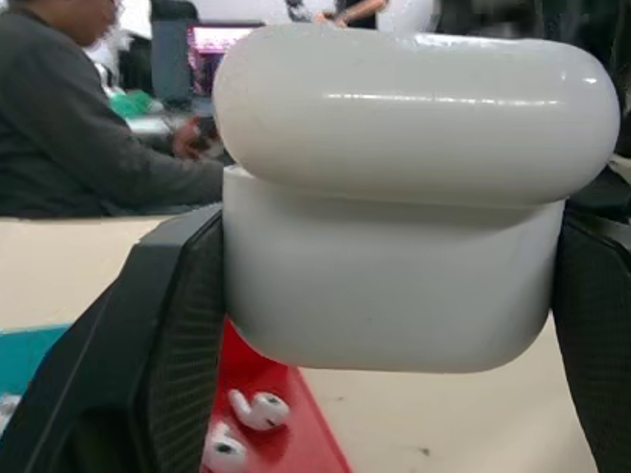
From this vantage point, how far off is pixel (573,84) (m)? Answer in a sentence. Pixel (573,84) sits 0.076 metres from the camera.
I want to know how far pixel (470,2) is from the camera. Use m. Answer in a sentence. From where the picture was taken, pixel (470,2) is about 0.164 metres away.
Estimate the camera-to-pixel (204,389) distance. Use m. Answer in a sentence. Along the camera's viewing axis, pixel (204,389) is 0.083 metres out.
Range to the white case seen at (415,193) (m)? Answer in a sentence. Measured from the camera, the white case seen at (415,193) is 0.081 metres away.
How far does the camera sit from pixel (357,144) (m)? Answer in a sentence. The estimated depth of pixel (357,144) from the camera is 0.076 metres.
